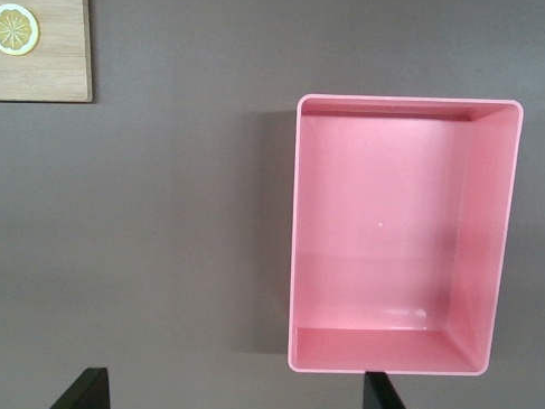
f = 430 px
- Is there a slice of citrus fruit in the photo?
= Yes, a citrus slice is in the top left corner.
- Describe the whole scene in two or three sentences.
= An empty pink rectangular container sits on a plain grey surface, seen from above. In the top left corner, part of a light wooden board is visible with a lemon-like slice on it. Two dark gripper tips show at the bottom edge.
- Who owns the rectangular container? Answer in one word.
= Unknown
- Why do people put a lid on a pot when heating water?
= A lid traps heat and steam, so the water boils sooner.
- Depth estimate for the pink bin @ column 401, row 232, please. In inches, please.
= 23.0
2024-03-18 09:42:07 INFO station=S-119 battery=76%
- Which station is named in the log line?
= Station S-119
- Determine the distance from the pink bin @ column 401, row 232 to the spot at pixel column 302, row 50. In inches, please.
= 10.6
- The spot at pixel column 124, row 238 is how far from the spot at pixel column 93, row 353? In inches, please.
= 7.1
